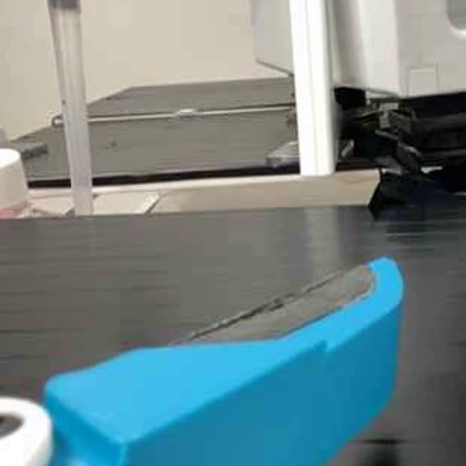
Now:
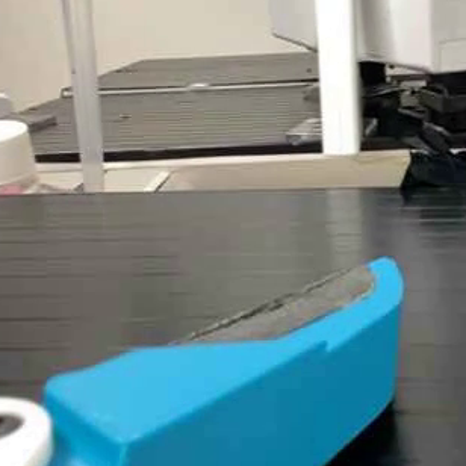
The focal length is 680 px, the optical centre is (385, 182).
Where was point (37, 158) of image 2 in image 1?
[29, 184]
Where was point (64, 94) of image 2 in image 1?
[55, 122]
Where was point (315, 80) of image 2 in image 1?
[294, 105]
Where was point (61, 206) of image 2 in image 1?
[52, 229]
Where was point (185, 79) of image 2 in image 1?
[173, 105]
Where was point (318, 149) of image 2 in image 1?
[296, 170]
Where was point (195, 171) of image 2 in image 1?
[184, 194]
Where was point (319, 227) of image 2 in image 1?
[295, 243]
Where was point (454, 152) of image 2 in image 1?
[425, 170]
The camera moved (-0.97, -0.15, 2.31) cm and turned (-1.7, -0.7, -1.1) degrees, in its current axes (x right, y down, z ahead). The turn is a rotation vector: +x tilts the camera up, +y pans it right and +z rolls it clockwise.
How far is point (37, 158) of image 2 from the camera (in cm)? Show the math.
Match in image 1: (29, 184)
Lens distortion: small
With the camera's turn undone = (29, 184) rotated by (1.7, 0.7, 1.1) degrees = (40, 157)
Disparity in x = 40 - 37 = 3 px, too small to triangulate
Depth by eye ≈ 40.6 cm
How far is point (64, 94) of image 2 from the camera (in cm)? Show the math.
Match in image 1: (55, 122)
Lens distortion: small
With the camera's turn undone = (55, 122) rotated by (1.7, 0.7, 1.1) degrees = (66, 96)
Disparity in x = 66 - 64 = 2 px, too small to triangulate
Depth by eye ≈ 63.3 cm
